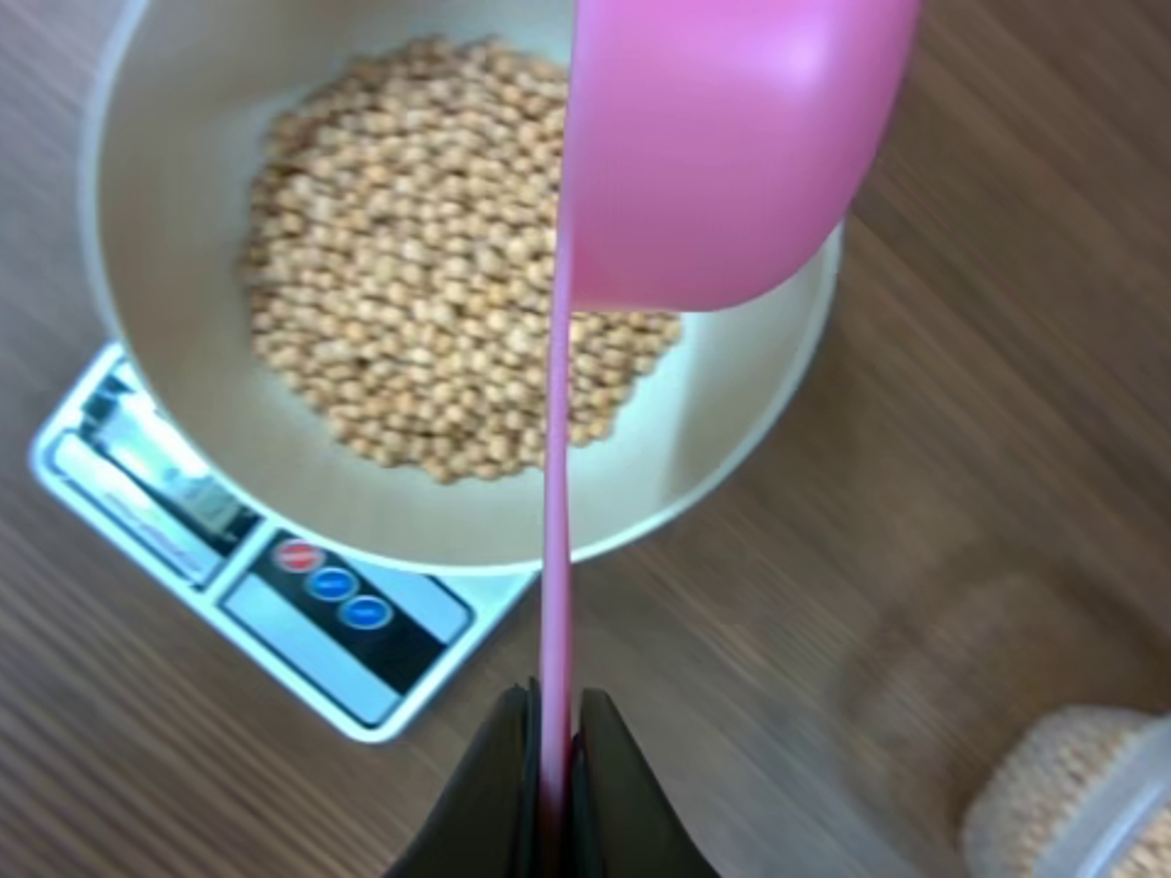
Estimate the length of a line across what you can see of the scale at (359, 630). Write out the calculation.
Physical size ~ 15.3 cm
Edges: (83, 374), (457, 667)
Size in pixels = sqrt((457 - 83)**2 + (667 - 374)**2) = 475 px
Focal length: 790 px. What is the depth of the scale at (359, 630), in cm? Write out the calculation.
Distance from the camera = focal length * physical size / size in pixels = 790 * 15.3 / 475 = 25.4 cm
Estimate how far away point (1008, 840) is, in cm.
25.9
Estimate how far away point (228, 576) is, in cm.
25.6
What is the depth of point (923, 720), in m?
0.29
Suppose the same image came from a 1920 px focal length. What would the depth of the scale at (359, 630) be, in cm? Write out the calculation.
Distance from the camera = focal length * physical size / size in pixels = 1920 * 15.3 / 475 = 61.8 cm
